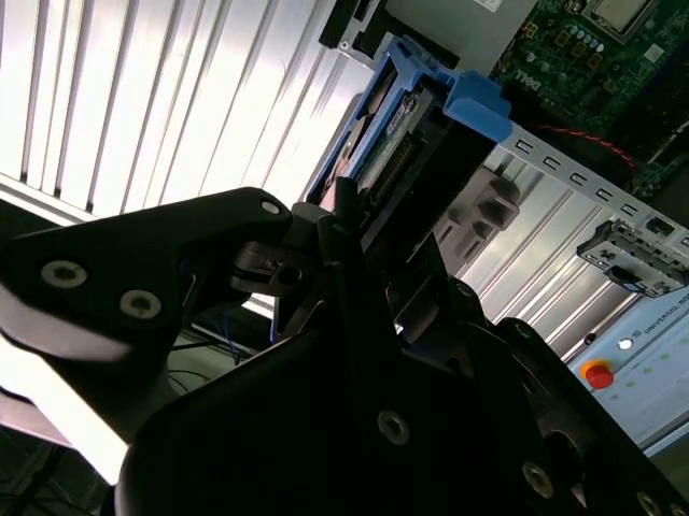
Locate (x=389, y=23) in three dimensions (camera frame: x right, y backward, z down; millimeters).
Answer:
(26, -246, -135)

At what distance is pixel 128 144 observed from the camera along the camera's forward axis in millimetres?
471

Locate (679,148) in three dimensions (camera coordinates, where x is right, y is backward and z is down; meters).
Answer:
(0.325, -0.407, -0.103)

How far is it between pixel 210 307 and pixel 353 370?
1.73 inches

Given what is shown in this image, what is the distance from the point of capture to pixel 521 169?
17.69 inches

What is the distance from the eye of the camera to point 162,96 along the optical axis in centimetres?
44.1

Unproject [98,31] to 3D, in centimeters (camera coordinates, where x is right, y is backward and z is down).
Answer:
(-24.1, -41.4, -22.0)

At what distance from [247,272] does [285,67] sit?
1.193ft

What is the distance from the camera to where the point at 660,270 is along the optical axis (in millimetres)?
347

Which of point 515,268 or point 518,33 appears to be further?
point 515,268

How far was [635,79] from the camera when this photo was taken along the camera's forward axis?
382 mm

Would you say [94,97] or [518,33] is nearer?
[518,33]

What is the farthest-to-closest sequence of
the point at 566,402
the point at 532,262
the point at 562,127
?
the point at 532,262, the point at 562,127, the point at 566,402

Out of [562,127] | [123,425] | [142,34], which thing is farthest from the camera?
[142,34]

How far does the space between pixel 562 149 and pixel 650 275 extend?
0.543 feet

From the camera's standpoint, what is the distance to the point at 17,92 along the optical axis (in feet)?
1.483

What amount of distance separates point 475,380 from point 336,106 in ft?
1.273

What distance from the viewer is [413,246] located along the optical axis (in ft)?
0.459

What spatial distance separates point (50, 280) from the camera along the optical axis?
6.8cm

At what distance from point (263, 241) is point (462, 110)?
0.207 ft

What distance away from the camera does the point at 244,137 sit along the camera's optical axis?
0.456 meters

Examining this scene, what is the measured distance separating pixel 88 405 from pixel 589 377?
22.83 inches

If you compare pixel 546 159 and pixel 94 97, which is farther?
pixel 94 97
